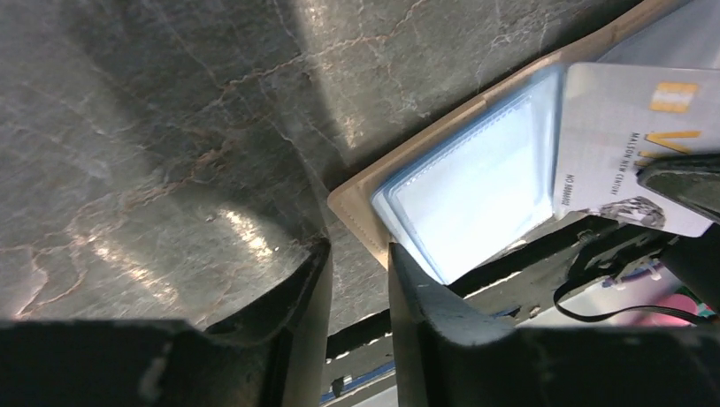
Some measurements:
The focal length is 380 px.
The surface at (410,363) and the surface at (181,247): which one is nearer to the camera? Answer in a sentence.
Between the surface at (410,363) and the surface at (181,247), the one closer to the camera is the surface at (410,363).
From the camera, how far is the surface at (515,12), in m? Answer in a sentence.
Measured from the camera, the surface at (515,12) is 0.102 metres away.
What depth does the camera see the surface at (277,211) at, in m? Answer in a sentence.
The surface at (277,211) sits 0.123 metres from the camera.
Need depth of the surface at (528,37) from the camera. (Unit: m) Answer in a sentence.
From the lens, the surface at (528,37) is about 0.110 metres away.
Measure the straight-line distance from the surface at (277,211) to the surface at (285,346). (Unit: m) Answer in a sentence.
The segment joining the surface at (277,211) and the surface at (285,346) has a length of 0.067 metres.
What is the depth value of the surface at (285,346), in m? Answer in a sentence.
The estimated depth of the surface at (285,346) from the camera is 0.061 metres.
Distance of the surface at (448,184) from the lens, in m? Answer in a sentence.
The camera is separated from the surface at (448,184) by 0.134 metres.
